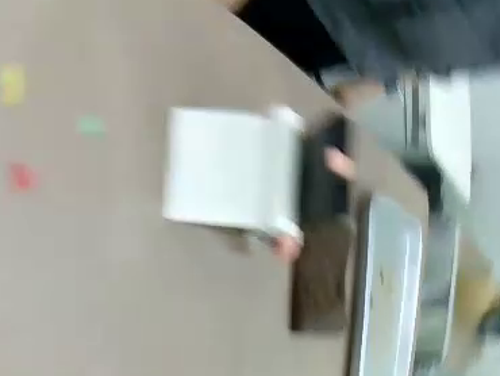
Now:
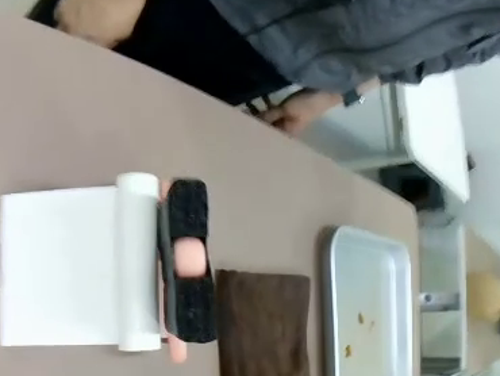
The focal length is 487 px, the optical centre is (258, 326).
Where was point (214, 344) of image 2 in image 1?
[288, 262]
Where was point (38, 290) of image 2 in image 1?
[201, 180]
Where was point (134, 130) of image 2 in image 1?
[256, 84]
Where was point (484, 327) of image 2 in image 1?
[465, 327]
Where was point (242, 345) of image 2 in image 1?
[307, 267]
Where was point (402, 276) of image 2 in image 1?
[414, 250]
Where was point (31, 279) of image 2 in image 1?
[196, 172]
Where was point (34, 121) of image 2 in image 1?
[199, 59]
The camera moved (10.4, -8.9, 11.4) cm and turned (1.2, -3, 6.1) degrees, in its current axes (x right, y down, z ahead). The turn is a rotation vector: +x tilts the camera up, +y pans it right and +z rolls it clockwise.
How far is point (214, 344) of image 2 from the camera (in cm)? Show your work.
Same point in image 1: (288, 262)
Lens distortion: small
Corrected for the turn = (288, 262) rotated by (-1.2, 3, -6.1) degrees = (307, 268)
Disparity in x = 307 − 214 = 93 px
Pixels from centre = 307 − 258 = 49 px
Depth = (focal length × move right − pixels from centre × move ahead) ÷ disparity = (487 × 10.4 − 49 × 11.4) ÷ 93 = (5064.8 − 558.6) ÷ 93 = 4506.2 ÷ 93 = 48.5 cm
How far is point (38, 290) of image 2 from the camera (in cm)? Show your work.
Same point in image 1: (201, 180)
Lens distortion: too large to triangulate
Estimated depth ≈ 29.9 cm
